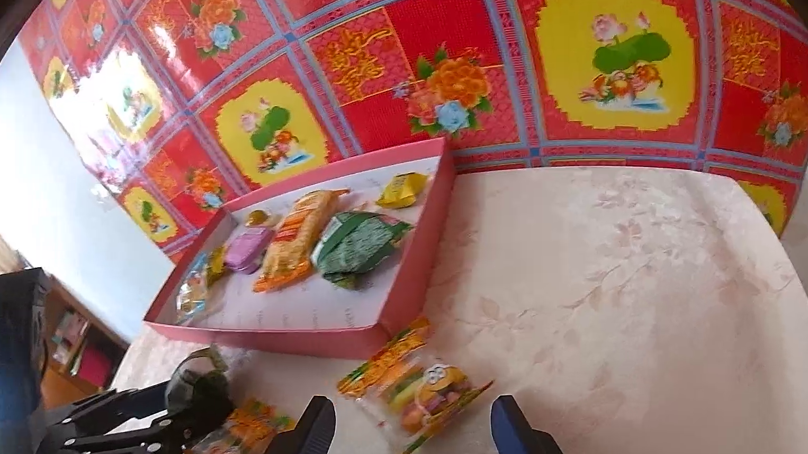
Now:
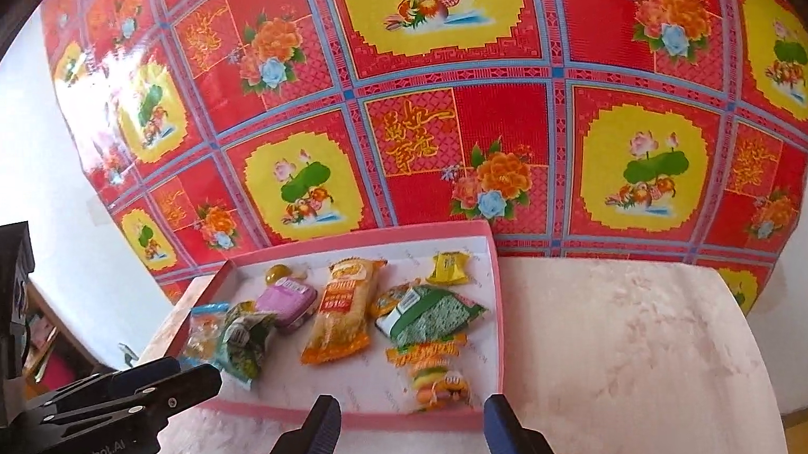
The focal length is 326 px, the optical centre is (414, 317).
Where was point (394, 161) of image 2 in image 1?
[344, 90]
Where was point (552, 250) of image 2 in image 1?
[532, 160]
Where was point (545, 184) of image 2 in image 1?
[505, 86]
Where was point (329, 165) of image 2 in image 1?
[287, 107]
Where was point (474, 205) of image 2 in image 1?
[434, 119]
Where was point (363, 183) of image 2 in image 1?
[321, 118]
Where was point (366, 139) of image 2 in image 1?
[314, 75]
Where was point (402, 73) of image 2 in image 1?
[333, 5]
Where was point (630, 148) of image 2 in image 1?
[594, 34]
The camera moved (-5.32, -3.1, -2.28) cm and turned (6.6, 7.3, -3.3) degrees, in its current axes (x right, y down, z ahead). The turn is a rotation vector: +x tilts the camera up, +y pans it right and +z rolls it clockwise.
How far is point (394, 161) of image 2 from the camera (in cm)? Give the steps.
Same point in image 1: (344, 90)
Lens distortion: too large to triangulate
Depth ≈ 23.1 cm
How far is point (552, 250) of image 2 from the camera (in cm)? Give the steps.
Same point in image 1: (532, 160)
Lens distortion: too large to triangulate
Depth ≈ 26.3 cm
